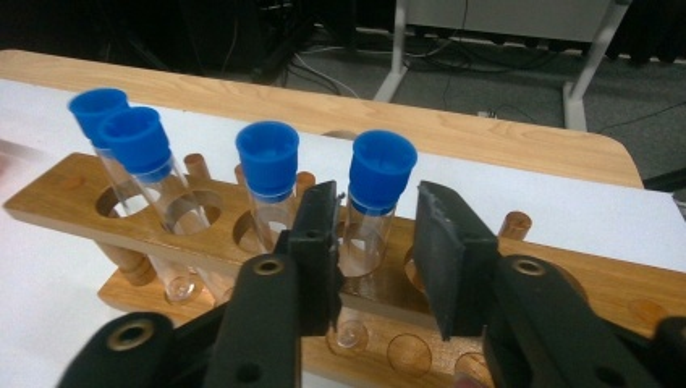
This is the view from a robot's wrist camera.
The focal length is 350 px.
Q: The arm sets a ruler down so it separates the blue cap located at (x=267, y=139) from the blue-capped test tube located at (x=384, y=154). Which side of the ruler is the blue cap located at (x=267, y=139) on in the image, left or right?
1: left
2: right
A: 1
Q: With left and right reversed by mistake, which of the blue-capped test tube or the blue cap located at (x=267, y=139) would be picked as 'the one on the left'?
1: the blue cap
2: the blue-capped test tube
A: 2
